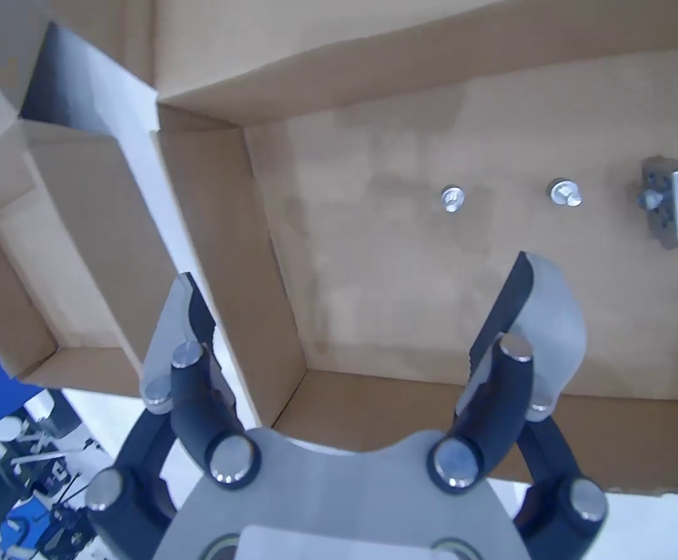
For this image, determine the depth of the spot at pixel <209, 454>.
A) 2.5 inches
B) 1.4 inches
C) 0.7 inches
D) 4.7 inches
A
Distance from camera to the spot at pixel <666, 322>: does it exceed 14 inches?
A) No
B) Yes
A
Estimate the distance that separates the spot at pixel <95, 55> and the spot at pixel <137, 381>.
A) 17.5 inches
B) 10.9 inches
B
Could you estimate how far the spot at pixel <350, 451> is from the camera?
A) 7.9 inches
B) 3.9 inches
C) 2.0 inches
A
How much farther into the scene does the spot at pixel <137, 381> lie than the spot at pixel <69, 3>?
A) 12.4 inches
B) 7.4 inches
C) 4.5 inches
B
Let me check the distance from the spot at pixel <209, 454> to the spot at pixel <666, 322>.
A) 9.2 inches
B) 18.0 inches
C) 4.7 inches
A
